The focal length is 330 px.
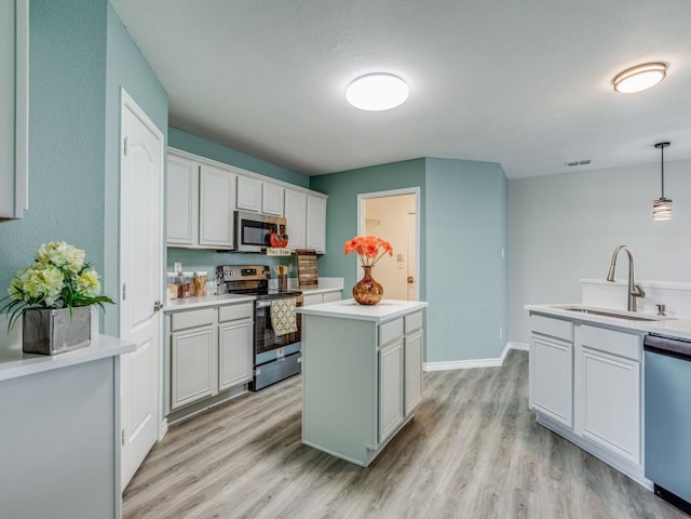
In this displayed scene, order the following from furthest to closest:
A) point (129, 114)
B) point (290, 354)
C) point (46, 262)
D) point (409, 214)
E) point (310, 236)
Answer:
1. point (409, 214)
2. point (310, 236)
3. point (290, 354)
4. point (129, 114)
5. point (46, 262)

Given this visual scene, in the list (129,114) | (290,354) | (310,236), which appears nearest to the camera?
(129,114)

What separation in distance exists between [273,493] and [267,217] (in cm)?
271

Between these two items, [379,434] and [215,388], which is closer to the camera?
[379,434]

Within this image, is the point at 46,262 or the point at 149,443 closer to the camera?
the point at 46,262

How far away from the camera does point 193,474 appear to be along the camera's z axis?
6.40 ft

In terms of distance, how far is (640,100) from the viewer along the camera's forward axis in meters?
2.57

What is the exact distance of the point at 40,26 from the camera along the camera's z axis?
4.59ft

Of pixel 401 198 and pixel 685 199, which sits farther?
pixel 401 198

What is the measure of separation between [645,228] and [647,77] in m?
2.87

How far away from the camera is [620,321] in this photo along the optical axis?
197cm

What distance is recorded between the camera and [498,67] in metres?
2.14

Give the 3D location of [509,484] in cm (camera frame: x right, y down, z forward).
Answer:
(93, 128, 189)

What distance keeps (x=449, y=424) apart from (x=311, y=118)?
111 inches

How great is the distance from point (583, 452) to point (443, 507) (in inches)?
47.4

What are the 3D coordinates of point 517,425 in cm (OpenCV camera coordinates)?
(134, 129, 259)

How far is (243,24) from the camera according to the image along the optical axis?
5.88 feet

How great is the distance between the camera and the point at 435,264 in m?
4.02

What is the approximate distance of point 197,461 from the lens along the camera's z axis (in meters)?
2.08

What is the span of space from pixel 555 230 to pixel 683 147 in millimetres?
1533

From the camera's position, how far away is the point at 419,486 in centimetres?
187

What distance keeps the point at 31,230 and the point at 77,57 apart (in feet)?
2.65

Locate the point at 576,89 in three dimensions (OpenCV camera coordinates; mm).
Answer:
(1668, -1230, 2404)
